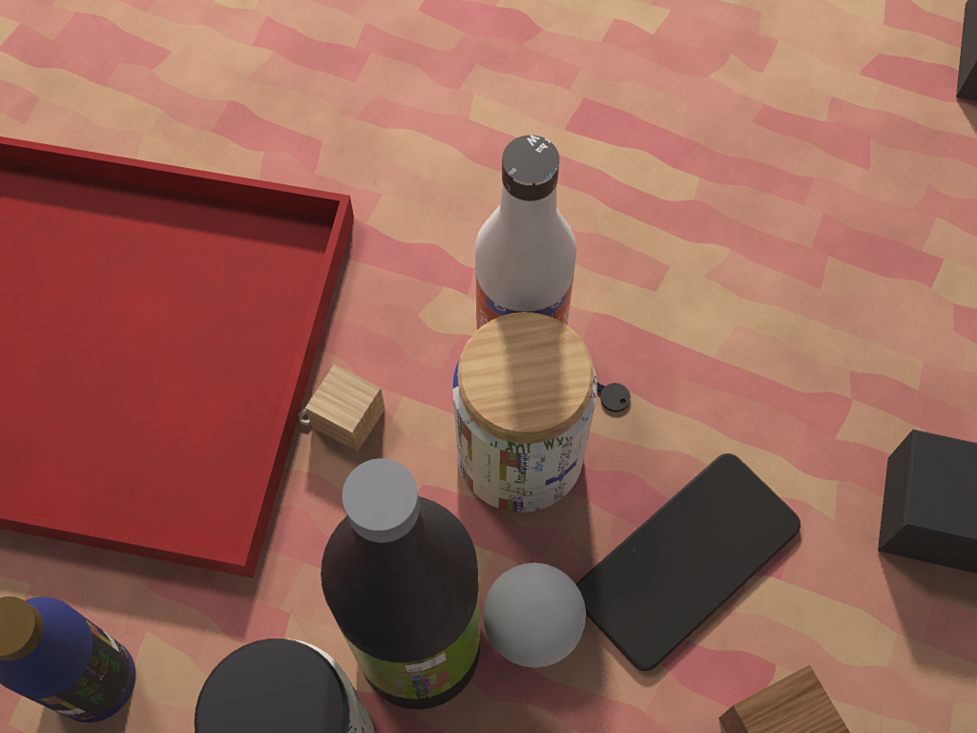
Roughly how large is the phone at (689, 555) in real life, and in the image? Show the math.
Physical size ≈ 14.6 cm
Edge pixels: (605, 635), (765, 484)
Size in pixels = √((765 − 605)² + (635 − 484)²) = 220 px
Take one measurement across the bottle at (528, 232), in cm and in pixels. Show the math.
Physical size ≈ 5.3 cm
Edge pixels: (479, 232), (571, 232)
Size in pixels = 571 − 479 = 92 px
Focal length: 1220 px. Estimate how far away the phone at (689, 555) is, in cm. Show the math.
Depth = focal length × physical size ÷ size in pixels = 1220 × 14.6 ÷ 220 = 81.0 cm
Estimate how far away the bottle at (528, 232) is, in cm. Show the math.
Depth = focal length × physical size ÷ size in pixels = 1220 × 5.3 ÷ 92 = 70.3 cm
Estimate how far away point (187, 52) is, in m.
0.949
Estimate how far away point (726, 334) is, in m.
0.848
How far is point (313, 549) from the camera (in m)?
0.785
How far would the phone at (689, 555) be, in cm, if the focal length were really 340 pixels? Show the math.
Depth = focal length × physical size ÷ size in pixels = 340 × 14.6 ÷ 220 = 22.6 cm
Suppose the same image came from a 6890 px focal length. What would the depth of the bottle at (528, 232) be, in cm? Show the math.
Depth = focal length × physical size ÷ size in pixels = 6890 × 5.3 ÷ 92 = 396.9 cm
